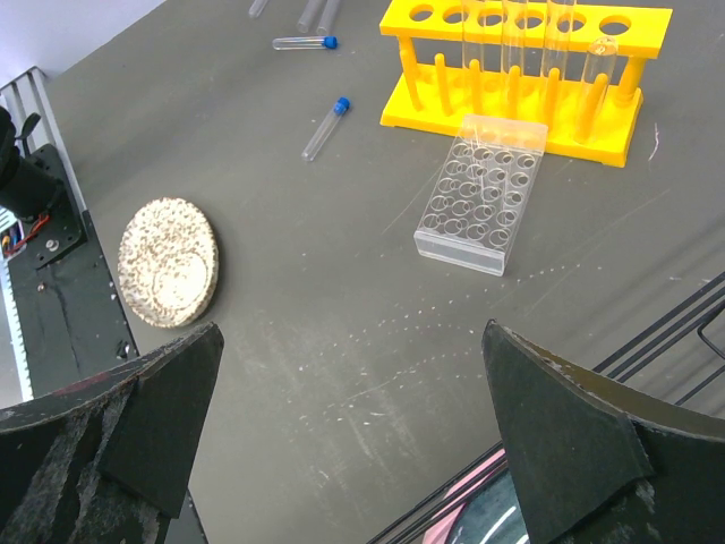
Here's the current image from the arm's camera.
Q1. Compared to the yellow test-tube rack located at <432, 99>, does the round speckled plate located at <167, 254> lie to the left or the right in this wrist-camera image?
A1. Left.

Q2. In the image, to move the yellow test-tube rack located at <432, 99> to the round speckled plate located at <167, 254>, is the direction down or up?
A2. Down.

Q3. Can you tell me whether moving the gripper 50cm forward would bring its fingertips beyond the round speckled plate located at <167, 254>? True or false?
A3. True.

